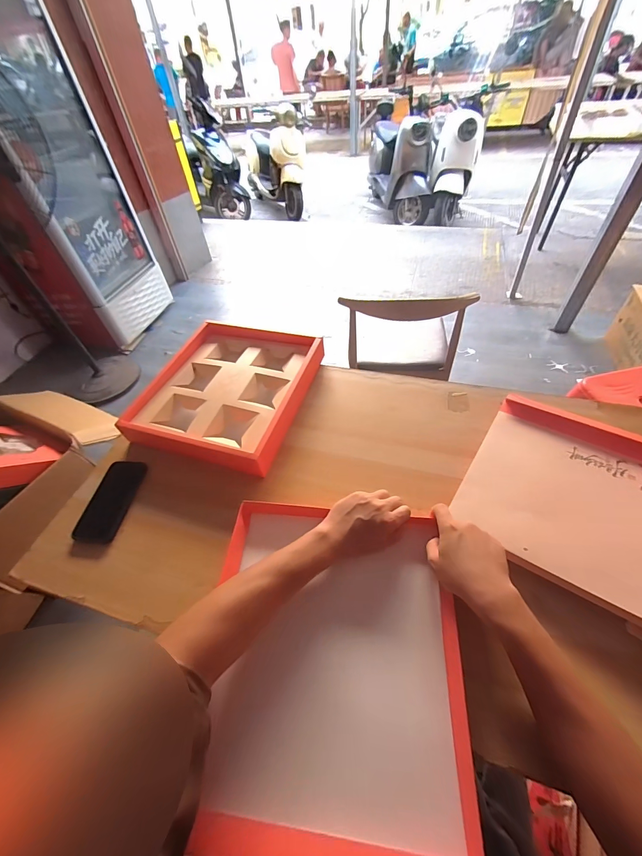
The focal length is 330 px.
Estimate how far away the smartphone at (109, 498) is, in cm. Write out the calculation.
Edges: (131, 461), (88, 544)
Physical span across the line of sight ≈ 17.3 cm
Span in the image = √((131 − 88)² + (544 − 461)²) = 93 px
Distance = focal length × physical span / span in the image = 330 × 17.3 / 93 = 61.4 cm
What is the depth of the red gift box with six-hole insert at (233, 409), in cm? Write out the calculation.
Edges: (129, 405), (281, 446)
Physical span across the line of sight ≈ 34.4 cm
Span in the image = √((281 − 129)² + (446 − 405)²) = 157 px
Distance = focal length × physical span / span in the image = 330 × 34.4 / 157 = 72.3 cm
